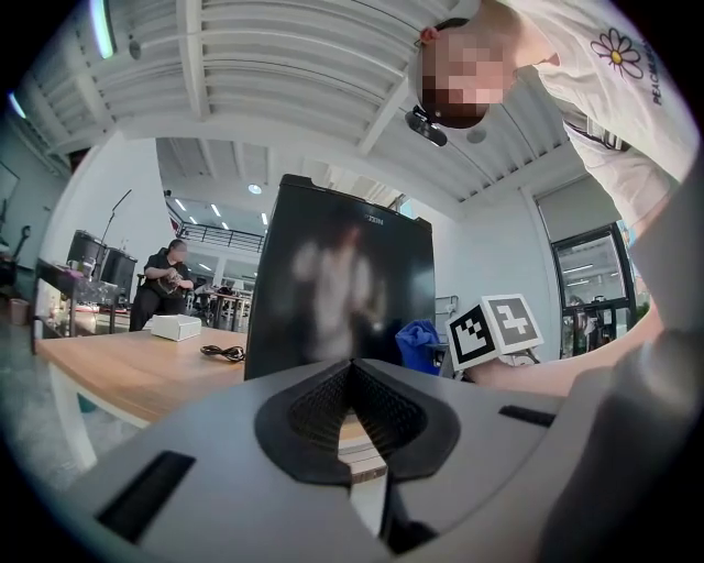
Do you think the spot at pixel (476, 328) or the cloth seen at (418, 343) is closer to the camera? the spot at pixel (476, 328)
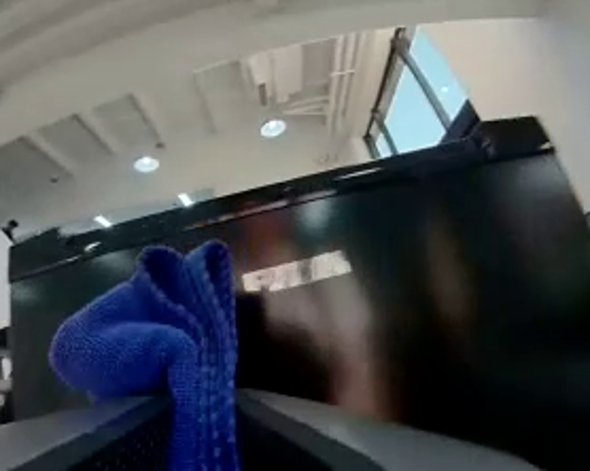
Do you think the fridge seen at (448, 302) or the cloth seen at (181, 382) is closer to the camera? the cloth
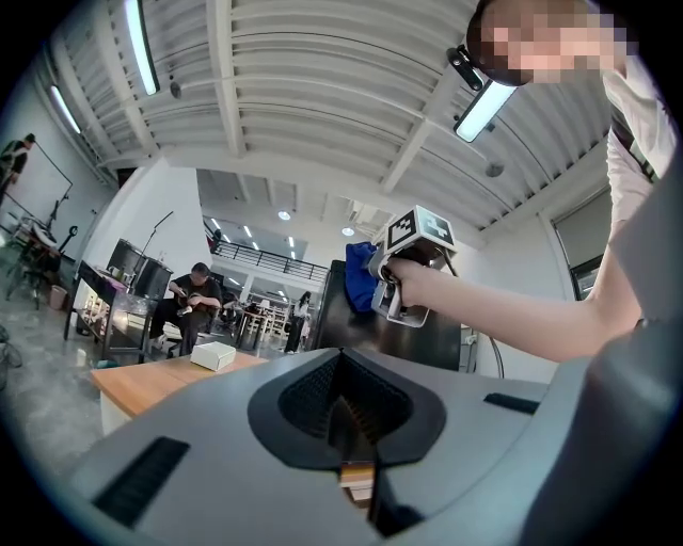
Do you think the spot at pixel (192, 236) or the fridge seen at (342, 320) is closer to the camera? the fridge seen at (342, 320)
